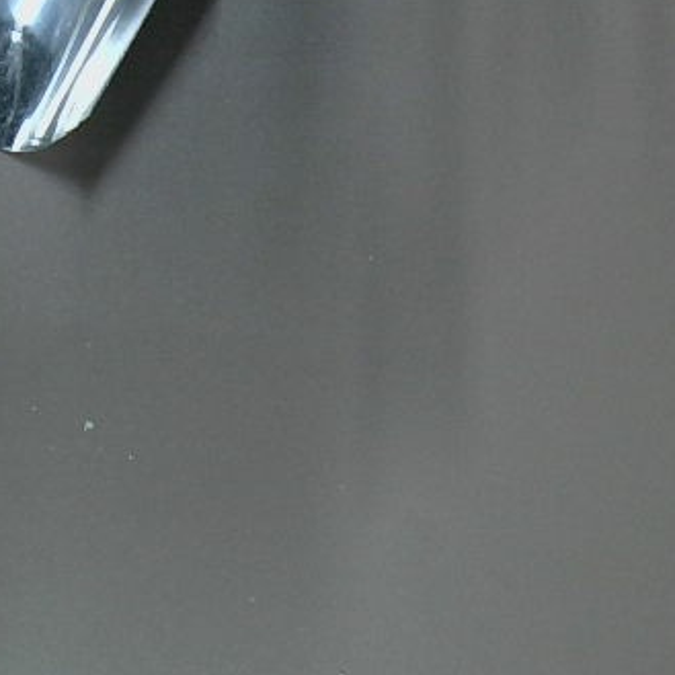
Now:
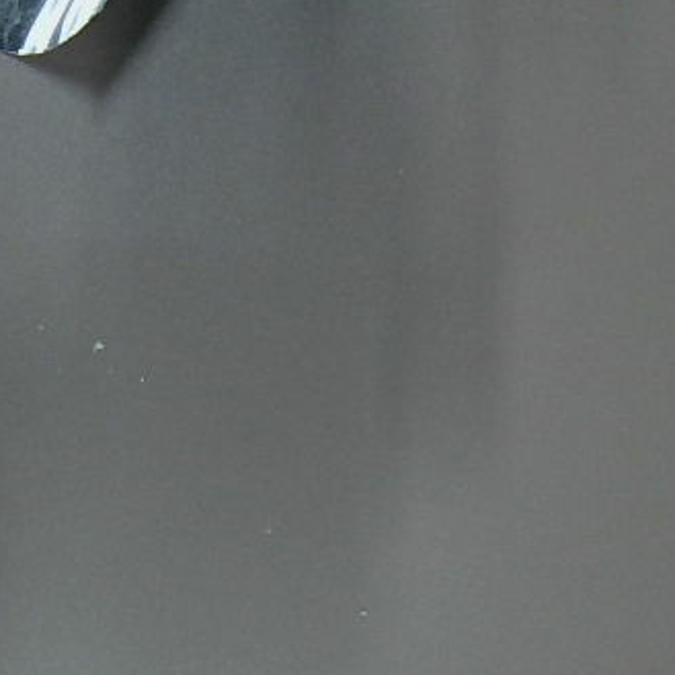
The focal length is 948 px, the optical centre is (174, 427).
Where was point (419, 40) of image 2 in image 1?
[387, 135]
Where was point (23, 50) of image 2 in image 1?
[17, 147]
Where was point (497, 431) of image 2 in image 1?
[463, 502]
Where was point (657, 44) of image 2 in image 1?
[608, 138]
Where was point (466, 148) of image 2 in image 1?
[432, 236]
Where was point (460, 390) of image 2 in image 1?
[428, 463]
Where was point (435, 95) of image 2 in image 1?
[403, 187]
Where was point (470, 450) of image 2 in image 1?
[438, 519]
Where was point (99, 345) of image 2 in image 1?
[88, 423]
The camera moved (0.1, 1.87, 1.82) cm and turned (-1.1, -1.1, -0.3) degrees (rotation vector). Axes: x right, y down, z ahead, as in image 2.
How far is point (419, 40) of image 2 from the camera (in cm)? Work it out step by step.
In image 1: (387, 135)
Lens distortion: small
With the camera's turn undone = (387, 135) rotated by (1.1, 1.1, 0.3) degrees = (409, 115)
Shift in y = 115 - 40 = 75 px
Pixels from centre = 115 - 427 = -312 px
Depth = (focal length × move down - pixels from centre × move ahead) / shift = (948 × 1.87 - (-312) × 1.82) / 75 = (1772.76 - (-567.84)) / 75 = 2340.6 / 75 = 31.2 cm
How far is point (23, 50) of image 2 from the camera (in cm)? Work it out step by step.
In image 1: (17, 147)
Lens distortion: small
With the camera's turn undone = (17, 147) rotated by (1.1, 1.1, 0.3) degrees = (36, 127)
Shift in y = 127 - 50 = 77 px
Pixels from centre = 127 - 427 = -300 px
Depth = (focal length × move down - pixels from centre × move ahead) / shift = (948 × 1.87 - (-300) × 1.82) / 77 = (1772.76 - (-546)) / 77 = 2318.76 / 77 = 30.1 cm
